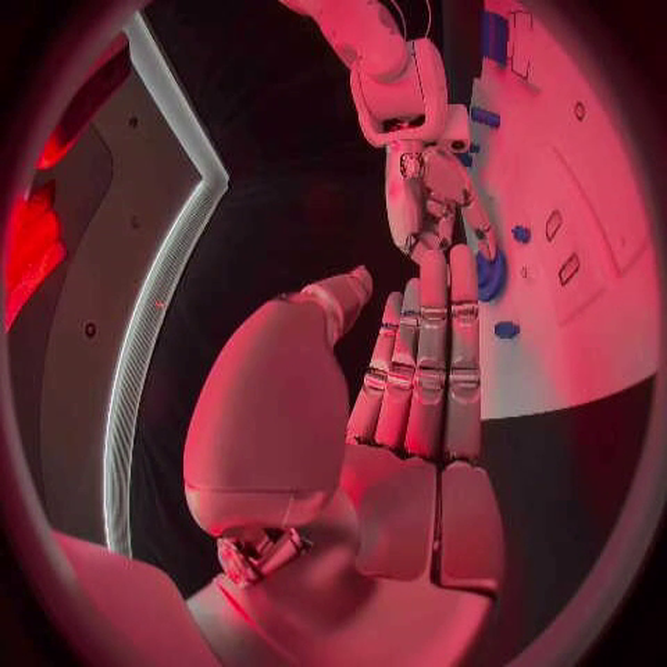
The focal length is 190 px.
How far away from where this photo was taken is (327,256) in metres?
0.843

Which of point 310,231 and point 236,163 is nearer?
point 310,231

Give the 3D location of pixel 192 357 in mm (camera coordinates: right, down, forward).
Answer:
(-793, 106, 851)

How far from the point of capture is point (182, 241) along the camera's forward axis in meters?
1.050

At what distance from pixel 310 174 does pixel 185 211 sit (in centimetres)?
104.2

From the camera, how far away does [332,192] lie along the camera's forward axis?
0.971 metres

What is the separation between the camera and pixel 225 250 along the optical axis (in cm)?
104.7

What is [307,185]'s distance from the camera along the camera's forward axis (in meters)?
1.048

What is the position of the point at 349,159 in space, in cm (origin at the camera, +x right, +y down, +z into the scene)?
(7.9, -92.6, 104.5)

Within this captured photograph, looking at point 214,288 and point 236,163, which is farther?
point 236,163

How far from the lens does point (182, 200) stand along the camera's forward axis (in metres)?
1.092

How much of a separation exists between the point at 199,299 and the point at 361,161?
1.226 metres

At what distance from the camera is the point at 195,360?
2.768 ft

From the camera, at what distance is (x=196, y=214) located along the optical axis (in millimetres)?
1176

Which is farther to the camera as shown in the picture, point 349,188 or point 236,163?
point 236,163

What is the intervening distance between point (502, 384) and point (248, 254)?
1153mm

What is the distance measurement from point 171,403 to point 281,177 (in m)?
1.390

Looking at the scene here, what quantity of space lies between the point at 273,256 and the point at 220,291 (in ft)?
1.166

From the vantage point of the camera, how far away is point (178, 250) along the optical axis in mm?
1016

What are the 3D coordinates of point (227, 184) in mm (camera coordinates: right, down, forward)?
(-1047, -1139, 1398)

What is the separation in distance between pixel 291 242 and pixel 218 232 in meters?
0.695
